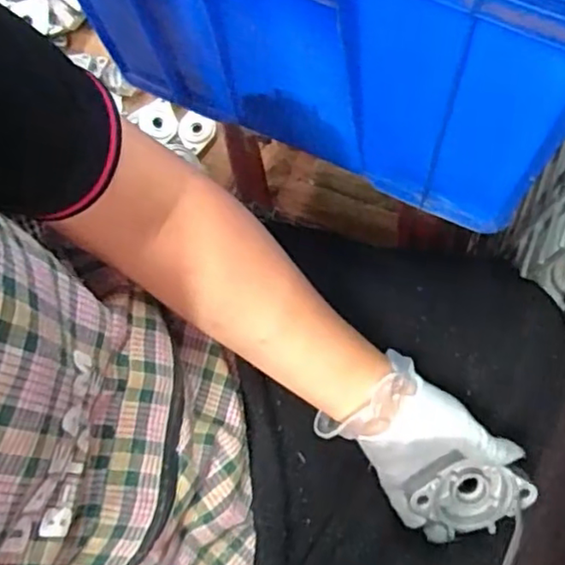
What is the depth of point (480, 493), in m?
0.488
